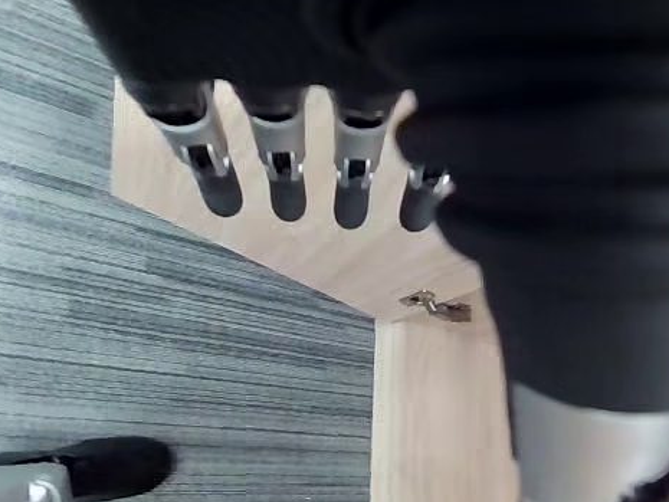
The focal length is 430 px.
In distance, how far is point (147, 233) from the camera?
0.606 metres

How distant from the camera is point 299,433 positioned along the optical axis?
1.970 ft

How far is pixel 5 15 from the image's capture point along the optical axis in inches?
24.84

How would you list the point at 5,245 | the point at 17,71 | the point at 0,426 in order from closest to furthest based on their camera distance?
the point at 0,426, the point at 5,245, the point at 17,71

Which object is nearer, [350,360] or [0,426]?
[0,426]

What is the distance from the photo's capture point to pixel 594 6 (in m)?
0.039

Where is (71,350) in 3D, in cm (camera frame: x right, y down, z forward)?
(-31.3, 11.9, 52.1)

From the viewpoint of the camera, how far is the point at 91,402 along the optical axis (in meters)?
0.511

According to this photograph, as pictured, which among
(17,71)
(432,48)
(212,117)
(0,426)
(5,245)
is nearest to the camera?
(432,48)

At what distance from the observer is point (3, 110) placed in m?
0.587

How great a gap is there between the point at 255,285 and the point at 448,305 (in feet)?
0.919

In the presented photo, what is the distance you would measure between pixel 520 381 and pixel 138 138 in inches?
16.96

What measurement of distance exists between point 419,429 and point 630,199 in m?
0.644

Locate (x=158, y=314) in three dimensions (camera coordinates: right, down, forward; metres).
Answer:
(-0.230, 0.084, 0.576)

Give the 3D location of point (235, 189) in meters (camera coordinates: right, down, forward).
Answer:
(-0.035, -0.022, 0.160)

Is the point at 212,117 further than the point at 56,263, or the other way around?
the point at 56,263

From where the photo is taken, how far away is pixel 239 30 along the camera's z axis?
62 mm

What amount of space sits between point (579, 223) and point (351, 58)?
0.117 ft

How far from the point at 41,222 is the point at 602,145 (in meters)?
0.644

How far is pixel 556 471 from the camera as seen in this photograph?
60 millimetres

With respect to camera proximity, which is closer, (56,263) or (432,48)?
(432,48)

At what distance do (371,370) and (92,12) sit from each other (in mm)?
667

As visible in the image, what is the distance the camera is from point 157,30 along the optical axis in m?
0.067
